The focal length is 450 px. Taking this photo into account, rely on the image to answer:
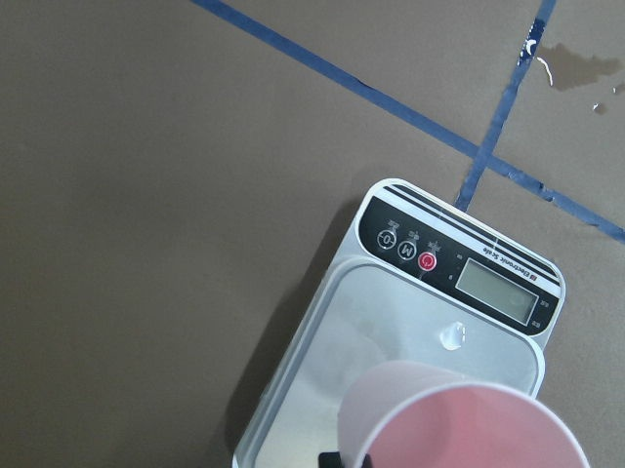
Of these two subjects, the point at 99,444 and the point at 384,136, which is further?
the point at 384,136

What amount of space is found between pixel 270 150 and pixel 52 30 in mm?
151

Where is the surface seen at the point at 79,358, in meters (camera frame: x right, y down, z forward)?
(-0.136, 0.071, 0.265)

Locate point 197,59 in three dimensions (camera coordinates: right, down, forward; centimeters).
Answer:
(-7.3, -11.2, 28.8)

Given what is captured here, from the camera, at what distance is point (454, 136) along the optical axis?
313mm

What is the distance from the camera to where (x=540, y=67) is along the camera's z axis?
1.074 ft

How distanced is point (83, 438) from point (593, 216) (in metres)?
0.365

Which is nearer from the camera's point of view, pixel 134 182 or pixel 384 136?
pixel 134 182

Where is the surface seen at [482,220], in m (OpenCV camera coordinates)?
(0.117, -0.011, 0.312)

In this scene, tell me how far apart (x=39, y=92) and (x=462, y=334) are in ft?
0.955

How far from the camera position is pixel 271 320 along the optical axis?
0.933 ft

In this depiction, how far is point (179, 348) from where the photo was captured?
0.899 ft

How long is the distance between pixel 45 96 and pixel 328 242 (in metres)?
0.194

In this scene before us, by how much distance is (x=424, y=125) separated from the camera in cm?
31.0

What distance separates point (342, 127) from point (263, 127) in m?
0.052

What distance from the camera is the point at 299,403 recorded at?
0.824 feet

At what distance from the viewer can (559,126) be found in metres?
0.327

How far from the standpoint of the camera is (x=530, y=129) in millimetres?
323

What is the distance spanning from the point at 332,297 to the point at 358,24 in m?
0.186

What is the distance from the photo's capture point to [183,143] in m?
0.283
